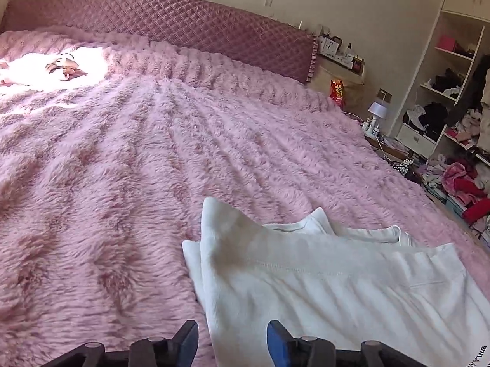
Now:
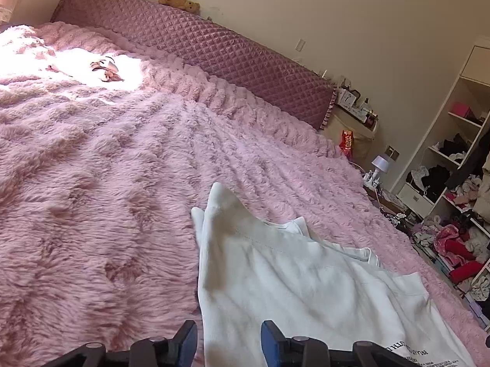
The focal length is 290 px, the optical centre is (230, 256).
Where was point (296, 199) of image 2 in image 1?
[304, 177]
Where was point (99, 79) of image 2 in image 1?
[58, 80]
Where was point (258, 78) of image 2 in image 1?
[231, 41]
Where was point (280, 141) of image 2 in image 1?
[268, 103]
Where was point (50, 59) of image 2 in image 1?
[3, 73]
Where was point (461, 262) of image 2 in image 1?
[472, 200]
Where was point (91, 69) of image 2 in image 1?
[48, 71]
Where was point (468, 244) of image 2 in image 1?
[477, 181]
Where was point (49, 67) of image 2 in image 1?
[2, 82]
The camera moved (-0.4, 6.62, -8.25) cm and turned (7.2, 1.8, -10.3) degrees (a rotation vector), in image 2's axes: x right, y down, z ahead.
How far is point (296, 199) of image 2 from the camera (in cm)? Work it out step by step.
Match in image 1: (304, 177)
Lens distortion: too large to triangulate
Depth ≈ 59.3 cm
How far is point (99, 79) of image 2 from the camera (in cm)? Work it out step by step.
Match in image 1: (58, 80)
Lens distortion: too large to triangulate
Depth ≈ 85.3 cm
